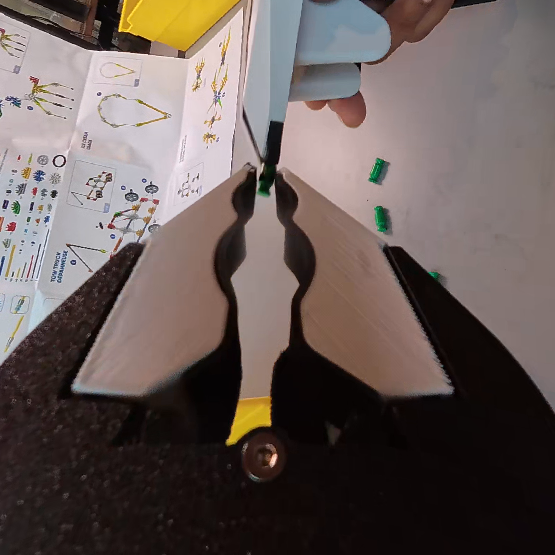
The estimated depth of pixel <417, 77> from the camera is 9.8 inches.
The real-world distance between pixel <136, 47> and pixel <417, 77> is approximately 86.2 inches.
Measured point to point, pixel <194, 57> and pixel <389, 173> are 16.9 inches apart.
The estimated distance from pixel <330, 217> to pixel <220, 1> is 19.6 inches.
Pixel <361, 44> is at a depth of 5.6 inches.
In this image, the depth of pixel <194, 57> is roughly 21.0 inches.
